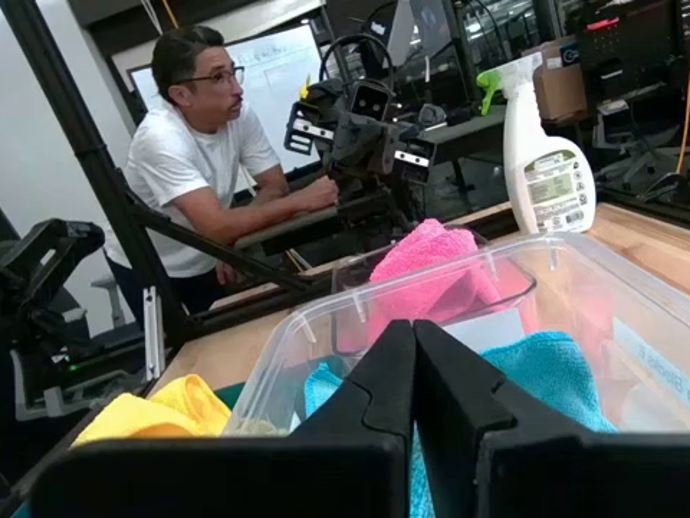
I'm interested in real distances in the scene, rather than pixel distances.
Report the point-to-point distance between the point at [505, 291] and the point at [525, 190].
roughly 0.401 m
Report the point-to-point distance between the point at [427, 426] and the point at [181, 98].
roughly 1.155 m
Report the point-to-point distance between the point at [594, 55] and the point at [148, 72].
roughly 2.405 m
